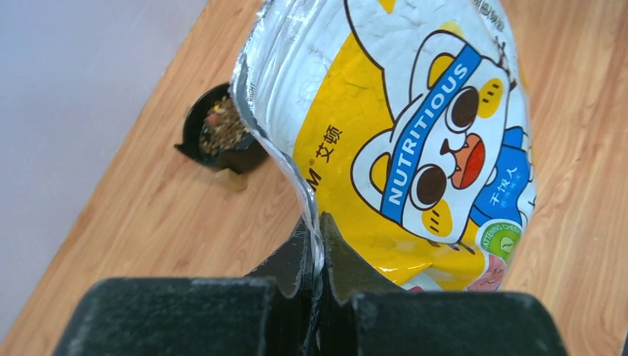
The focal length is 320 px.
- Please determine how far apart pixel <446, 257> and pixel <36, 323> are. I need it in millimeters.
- They're about 625 millimeters apart.
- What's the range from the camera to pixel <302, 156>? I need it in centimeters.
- Roughly 13.8 centimeters.
